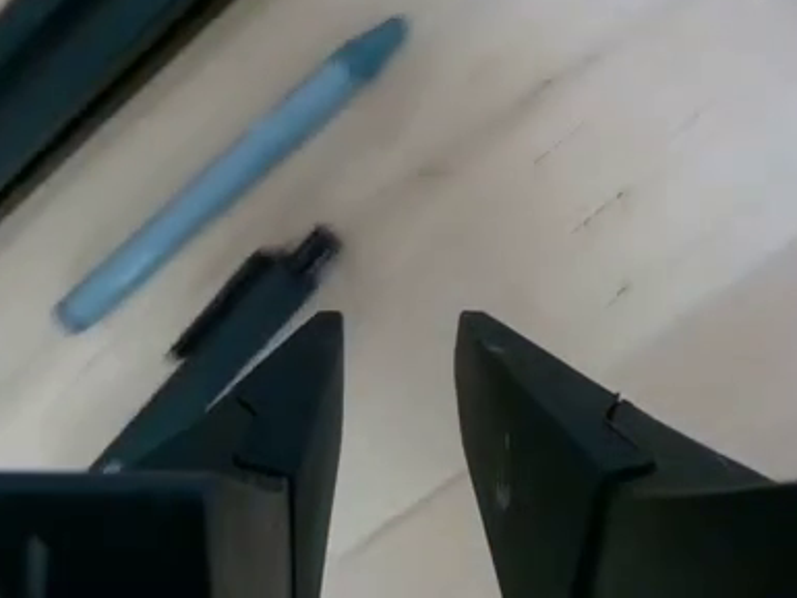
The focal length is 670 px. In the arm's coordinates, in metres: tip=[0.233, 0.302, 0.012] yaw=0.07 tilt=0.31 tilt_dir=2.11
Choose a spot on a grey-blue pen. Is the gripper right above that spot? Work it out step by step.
Grey-blue pen: at (232, 174)
Where the gripper would land: (409, 324)
Gap right in the picture ≈ -0.033 m
Gap up in the picture ≈ 0.028 m
Picture right, in the arm's axes = (cos(yaw), sin(yaw)) = (cos(0.07), sin(0.07)) = (0.998, 0.070)
Picture up, in the arm's axes = (-sin(yaw), cos(yaw)) = (-0.070, 0.998)
Move = gap right × picture right + gap up × picture up = -0.033 × (0.998, 0.070) + 0.028 × (-0.070, 0.998) = (-0.035, 0.026) m
New position = tip + move = (0.233, 0.302) + (-0.035, 0.026) = (0.198, 0.328) m
Length of the move = √((-0.035)² + 0.026²) = 0.044 m
Lined up (within 0.02 m)? 0.044 ≥ 0.02, so no
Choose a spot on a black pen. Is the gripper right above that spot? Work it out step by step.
Black pen: at (257, 286)
Where the gripper would land: (409, 324)
Gap right in the picture ≈ -0.029 m
Gap up in the picture ≈ 0.007 m
Picture right, in the arm's axes = (cos(yaw), sin(yaw)) = (cos(0.07), sin(0.07)) = (0.998, 0.070)
Picture up, in the arm's axes = (-sin(yaw), cos(yaw)) = (-0.070, 0.998)
Move = gap right × picture right + gap up × picture up = -0.029 × (0.998, 0.070) + 0.007 × (-0.070, 0.998) = (-0.029, 0.005) m
New position = tip + move = (0.233, 0.302) + (-0.029, 0.005) = (0.204, 0.307) m
Length of the move = √((-0.029)² + 0.005²) = 0.029 m
Lined up (within 0.02 m)? 0.029 ≥ 0.02, so no
